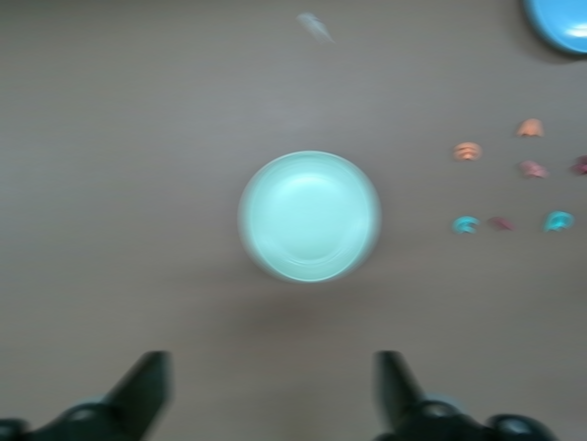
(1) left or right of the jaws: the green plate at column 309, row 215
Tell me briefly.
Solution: right
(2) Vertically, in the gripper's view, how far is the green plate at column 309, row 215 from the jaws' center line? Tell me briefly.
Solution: 42 mm up in the tool frame.
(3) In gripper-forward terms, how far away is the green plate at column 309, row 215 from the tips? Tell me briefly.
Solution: Still 395 mm.
